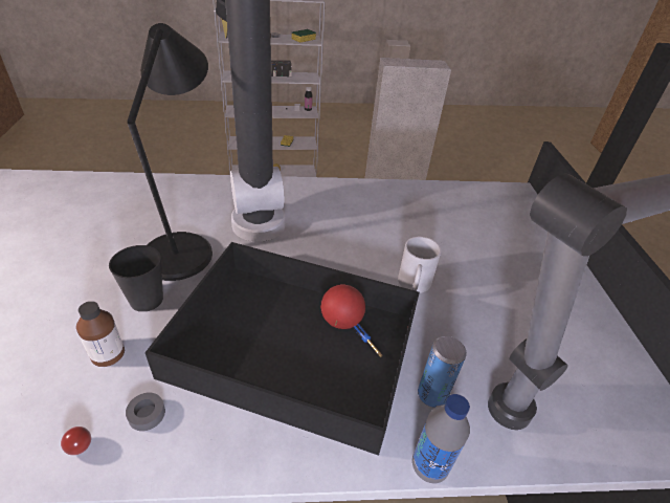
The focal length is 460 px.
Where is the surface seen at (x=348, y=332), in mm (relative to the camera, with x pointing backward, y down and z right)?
(-885, 158, 25)

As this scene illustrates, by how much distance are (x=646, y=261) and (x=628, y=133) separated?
109.2cm

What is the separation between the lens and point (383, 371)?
823 mm

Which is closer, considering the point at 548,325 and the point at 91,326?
the point at 548,325

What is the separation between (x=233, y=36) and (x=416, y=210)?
634 millimetres

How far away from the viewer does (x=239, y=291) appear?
94.6 cm

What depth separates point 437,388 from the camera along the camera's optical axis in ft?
2.421

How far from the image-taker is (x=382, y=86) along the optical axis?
2.039 metres

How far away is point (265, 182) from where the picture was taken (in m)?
1.003

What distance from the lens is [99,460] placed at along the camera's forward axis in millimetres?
676

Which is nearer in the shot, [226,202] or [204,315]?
[204,315]

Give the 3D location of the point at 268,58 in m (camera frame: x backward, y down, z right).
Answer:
(-0.835, -0.354, -0.122)

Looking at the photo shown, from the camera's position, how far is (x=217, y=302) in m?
0.921

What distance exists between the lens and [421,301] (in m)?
0.965

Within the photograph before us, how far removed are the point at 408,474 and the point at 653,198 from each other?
50.0 centimetres

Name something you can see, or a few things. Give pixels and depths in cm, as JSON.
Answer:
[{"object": "bottle", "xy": [99, 334], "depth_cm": 74.5}, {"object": "ball", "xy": [75, 440], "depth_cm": 65.9}]

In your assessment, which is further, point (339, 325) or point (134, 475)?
point (339, 325)

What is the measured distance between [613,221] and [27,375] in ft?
2.907
